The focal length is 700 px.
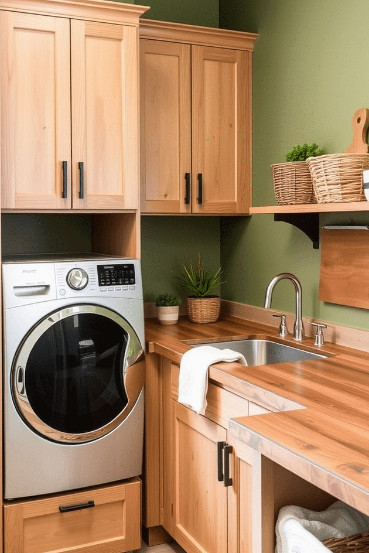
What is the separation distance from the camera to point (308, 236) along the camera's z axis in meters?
2.99

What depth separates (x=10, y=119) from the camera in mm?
2766

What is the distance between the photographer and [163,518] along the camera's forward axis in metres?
3.00

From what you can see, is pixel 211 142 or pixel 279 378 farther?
pixel 211 142

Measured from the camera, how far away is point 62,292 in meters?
2.72

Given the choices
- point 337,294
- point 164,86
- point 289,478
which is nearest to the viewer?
point 289,478

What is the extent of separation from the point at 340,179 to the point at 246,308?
1225mm

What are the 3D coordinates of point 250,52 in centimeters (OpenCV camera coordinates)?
(33, -110, 346)

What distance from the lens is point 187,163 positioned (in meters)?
3.35

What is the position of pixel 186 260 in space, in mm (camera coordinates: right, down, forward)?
(12, -81, 3676)

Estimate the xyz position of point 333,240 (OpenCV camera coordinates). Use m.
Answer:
(0.61, -0.15, 2.81)

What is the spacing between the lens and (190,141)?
336 cm

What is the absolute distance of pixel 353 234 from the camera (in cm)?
268

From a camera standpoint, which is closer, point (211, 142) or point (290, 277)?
point (290, 277)

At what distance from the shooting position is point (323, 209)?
8.06 feet

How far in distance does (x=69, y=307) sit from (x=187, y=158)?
1024mm

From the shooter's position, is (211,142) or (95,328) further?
(211,142)

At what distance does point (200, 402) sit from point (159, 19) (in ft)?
6.96

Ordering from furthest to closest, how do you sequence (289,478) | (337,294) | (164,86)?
(164,86) > (337,294) > (289,478)

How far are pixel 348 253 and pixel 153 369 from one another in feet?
3.13

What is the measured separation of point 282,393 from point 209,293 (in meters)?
1.74

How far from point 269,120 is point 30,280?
141 cm

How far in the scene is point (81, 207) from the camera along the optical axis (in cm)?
291
